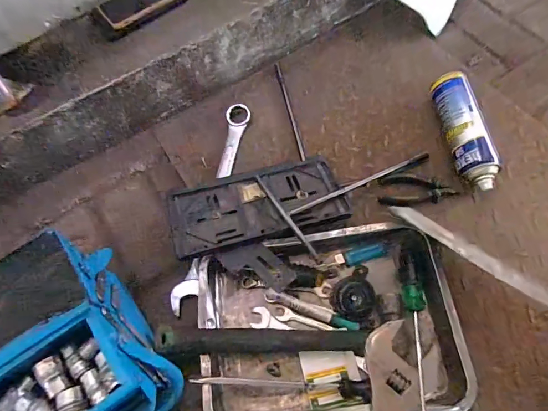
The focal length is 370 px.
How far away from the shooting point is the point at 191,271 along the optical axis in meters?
0.60

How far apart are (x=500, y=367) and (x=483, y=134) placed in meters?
0.36

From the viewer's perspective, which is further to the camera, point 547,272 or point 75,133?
point 75,133

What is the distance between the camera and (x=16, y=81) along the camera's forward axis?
0.61 metres

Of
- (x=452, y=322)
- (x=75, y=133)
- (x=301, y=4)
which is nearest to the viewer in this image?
(x=452, y=322)

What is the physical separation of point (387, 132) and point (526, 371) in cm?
43.6

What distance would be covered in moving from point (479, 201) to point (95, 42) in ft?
2.36

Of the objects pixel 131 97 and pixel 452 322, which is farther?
pixel 131 97

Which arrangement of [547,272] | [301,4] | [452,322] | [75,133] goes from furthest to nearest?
1. [301,4]
2. [75,133]
3. [547,272]
4. [452,322]

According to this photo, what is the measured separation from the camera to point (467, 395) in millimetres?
467

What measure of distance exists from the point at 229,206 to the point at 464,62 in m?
0.58

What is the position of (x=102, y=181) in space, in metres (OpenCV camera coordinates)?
(-0.310, -0.044, 0.660)

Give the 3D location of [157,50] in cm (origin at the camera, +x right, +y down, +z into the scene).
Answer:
(-21.7, -28.8, 67.7)

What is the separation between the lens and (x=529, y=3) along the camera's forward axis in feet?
2.79

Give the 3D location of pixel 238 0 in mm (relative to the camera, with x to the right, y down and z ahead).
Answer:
(-66, -380, 676)

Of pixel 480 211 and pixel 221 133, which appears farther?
pixel 221 133

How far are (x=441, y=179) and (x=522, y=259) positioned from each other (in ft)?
0.57

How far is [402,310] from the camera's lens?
1.697 ft

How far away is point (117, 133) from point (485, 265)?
0.64 meters

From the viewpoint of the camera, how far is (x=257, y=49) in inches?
29.26

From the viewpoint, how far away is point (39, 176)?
2.068 feet

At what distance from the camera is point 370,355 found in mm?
482

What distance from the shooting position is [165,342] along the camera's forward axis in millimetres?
493
